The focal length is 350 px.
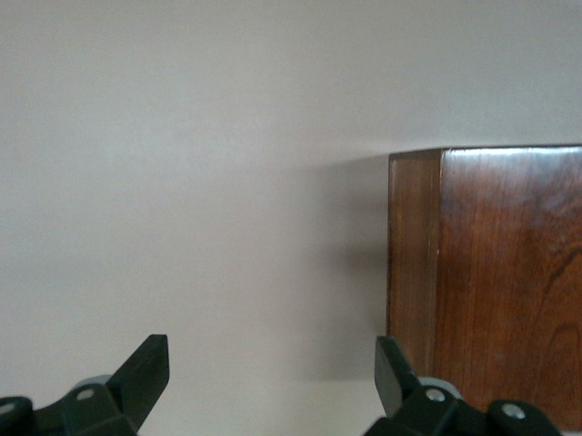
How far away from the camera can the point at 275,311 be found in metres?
0.628

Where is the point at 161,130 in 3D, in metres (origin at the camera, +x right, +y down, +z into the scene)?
(-0.219, -0.152, 0.581)

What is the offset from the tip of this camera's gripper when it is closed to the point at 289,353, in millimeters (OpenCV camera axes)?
(3, 178, 476)

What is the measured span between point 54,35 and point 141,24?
142mm

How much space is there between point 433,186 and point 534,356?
0.766 feet

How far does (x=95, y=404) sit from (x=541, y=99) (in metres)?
0.701

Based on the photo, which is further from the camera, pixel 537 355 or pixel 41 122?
pixel 41 122

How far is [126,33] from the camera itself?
558 millimetres

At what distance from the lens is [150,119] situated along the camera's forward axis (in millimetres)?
579

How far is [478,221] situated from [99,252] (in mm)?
593

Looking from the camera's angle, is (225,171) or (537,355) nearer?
(537,355)

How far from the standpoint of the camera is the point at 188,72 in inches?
22.29

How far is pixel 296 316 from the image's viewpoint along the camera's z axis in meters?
0.629

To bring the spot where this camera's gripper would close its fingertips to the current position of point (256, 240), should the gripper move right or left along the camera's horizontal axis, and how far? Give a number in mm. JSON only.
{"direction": "left", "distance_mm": 53}

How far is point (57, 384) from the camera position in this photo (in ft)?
2.143

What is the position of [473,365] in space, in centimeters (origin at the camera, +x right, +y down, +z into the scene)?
(21.1, 16.9, 41.2)

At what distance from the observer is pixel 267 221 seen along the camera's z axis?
0.603 meters

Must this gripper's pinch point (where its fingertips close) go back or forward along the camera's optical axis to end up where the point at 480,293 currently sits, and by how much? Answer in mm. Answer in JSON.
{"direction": "forward", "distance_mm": 234}

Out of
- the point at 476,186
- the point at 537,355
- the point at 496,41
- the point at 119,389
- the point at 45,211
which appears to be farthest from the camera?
the point at 45,211

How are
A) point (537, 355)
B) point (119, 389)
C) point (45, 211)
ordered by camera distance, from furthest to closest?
point (45, 211)
point (537, 355)
point (119, 389)

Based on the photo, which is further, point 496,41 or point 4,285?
point 4,285

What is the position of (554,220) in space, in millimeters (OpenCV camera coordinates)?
(287, -2, 385)

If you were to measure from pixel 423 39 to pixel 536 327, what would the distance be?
0.445 metres

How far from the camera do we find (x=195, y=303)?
0.627 meters

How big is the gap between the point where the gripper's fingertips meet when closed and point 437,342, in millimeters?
312

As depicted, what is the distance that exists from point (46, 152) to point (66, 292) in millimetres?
247

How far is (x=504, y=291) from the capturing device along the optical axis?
397 millimetres
